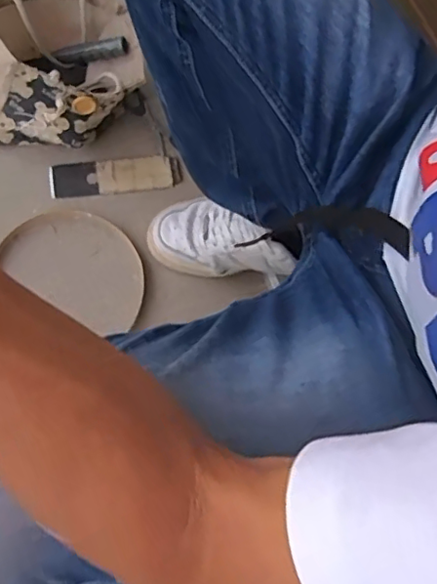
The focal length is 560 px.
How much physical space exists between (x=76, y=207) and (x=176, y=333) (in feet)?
1.351

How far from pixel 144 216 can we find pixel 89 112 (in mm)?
160

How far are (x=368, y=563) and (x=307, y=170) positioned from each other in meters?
0.346

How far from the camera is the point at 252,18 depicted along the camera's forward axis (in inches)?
15.67

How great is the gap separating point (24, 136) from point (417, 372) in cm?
54.8

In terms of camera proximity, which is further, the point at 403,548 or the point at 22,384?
the point at 22,384

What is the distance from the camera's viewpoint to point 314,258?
46.2 cm

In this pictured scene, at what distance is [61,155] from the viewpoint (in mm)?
778

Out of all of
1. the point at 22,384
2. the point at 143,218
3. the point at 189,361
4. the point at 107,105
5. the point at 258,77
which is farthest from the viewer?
the point at 143,218

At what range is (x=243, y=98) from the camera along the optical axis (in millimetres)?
456

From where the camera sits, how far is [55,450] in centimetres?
20.8

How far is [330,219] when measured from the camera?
46.1 centimetres

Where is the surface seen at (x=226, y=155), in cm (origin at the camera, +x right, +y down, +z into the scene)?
(0.6, -13.5, 54.8)

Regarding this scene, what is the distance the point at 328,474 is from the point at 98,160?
63.4 centimetres

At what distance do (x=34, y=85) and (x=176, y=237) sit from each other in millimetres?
256

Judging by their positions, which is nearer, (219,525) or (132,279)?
(219,525)

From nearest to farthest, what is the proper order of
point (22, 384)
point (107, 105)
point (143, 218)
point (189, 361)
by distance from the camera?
1. point (22, 384)
2. point (189, 361)
3. point (107, 105)
4. point (143, 218)

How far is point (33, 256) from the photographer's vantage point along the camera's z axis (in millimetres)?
699

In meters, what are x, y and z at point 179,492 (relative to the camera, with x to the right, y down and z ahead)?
(-0.017, 0.071, 0.227)

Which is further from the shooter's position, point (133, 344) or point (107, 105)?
point (107, 105)

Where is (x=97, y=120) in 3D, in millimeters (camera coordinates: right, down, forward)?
(-154, -217, 673)

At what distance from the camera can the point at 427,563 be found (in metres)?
0.177

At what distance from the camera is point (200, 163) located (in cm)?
57.8
